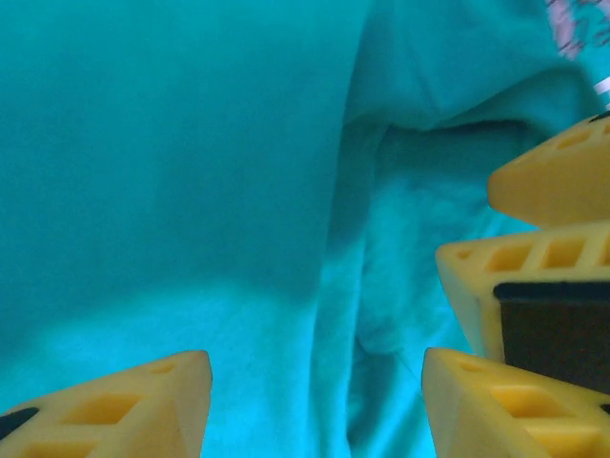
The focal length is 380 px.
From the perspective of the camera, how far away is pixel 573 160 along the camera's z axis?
0.112m

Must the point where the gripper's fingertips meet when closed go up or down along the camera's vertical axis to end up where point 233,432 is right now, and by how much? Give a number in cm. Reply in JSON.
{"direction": "down", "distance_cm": 4.0}

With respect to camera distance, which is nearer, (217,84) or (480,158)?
(217,84)

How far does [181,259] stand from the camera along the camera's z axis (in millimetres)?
125

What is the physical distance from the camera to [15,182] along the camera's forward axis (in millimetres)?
109

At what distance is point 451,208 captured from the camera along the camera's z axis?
0.154 meters

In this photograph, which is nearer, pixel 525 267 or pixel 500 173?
pixel 525 267

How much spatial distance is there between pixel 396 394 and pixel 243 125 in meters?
0.120

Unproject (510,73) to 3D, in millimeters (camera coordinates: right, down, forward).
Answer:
(74, -57, 137)

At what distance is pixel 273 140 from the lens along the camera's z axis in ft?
0.424

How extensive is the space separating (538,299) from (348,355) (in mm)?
87

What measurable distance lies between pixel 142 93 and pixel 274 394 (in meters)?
0.114

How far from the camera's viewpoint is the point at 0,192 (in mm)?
108

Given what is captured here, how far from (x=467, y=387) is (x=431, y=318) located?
0.086 meters

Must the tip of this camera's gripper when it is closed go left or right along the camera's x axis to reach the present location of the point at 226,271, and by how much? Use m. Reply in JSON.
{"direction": "left", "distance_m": 0.030}

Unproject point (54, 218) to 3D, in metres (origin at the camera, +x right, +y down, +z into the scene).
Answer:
(-0.078, -0.003, 0.113)

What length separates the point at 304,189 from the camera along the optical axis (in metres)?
0.131

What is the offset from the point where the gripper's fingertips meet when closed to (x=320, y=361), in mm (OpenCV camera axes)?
(3, 15, 49)

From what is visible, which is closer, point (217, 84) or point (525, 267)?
point (525, 267)

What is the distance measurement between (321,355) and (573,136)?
0.114m

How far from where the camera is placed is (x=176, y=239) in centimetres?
12.4

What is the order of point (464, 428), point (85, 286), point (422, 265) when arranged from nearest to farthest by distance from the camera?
point (464, 428) < point (85, 286) < point (422, 265)

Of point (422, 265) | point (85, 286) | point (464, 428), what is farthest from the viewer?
point (422, 265)

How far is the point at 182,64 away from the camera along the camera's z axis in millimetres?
121

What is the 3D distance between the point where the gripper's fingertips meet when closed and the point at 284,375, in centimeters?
4.9

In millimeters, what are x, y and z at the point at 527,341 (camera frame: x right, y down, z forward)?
(43, 22, 73)

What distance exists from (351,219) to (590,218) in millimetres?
77
